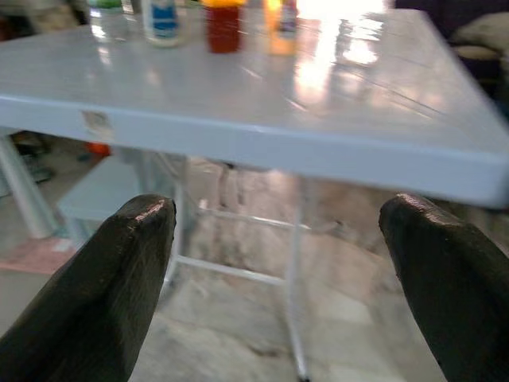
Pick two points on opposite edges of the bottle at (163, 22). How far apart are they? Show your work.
Physical size ~ 5.9 cm
Endpoints: (143, 24), (178, 22)
Size in the image = sqrt((178 - 143)**2 + (24 - 22)**2) = 35 px
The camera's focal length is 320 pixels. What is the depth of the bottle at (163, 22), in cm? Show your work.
Distance from the camera = focal length * physical size / size in the image = 320 * 5.9 / 35 = 53.9 cm
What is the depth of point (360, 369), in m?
0.83
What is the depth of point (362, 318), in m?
0.93
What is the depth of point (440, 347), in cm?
7.5
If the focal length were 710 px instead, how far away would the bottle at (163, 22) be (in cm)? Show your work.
Distance from the camera = focal length * physical size / size in the image = 710 * 5.9 / 35 = 119.7 cm
